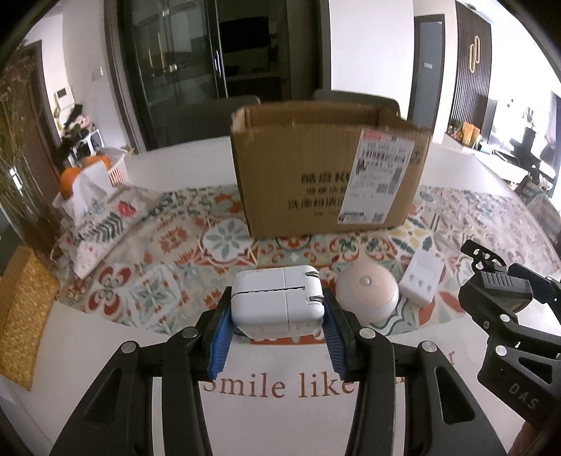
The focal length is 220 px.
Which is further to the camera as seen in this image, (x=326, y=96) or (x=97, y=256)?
(x=326, y=96)

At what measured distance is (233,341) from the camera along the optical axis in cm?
20.5

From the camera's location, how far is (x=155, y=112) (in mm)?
1307

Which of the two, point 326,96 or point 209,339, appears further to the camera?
point 326,96

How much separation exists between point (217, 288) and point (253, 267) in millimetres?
54

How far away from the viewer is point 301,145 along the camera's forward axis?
19.8 centimetres

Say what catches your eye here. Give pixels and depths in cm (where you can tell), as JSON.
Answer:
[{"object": "white charger", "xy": [277, 301], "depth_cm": 9.5}, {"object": "patterned pouch", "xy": [105, 225], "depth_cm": 28.3}, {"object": "open cardboard box", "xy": [330, 175], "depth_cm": 22.7}, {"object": "flat white tray", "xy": [421, 281], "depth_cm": 21.7}, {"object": "round peach-coloured lamp", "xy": [367, 295], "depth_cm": 19.9}, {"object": "counter", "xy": [88, 354]}]

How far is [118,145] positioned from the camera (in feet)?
4.43

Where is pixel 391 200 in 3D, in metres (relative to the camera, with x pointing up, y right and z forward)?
(0.051, 0.152, 0.257)

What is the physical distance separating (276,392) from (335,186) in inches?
8.95

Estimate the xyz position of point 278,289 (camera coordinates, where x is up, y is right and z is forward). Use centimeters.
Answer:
(-2.3, 0.0, 9.8)

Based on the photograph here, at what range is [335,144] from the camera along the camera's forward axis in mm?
199

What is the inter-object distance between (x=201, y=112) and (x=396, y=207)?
0.68 metres

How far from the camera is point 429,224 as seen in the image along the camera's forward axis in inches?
11.94

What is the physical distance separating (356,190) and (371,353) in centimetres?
21.4

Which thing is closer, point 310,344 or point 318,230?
point 310,344

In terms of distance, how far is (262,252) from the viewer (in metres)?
0.29

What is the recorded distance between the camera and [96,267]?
11.08 inches
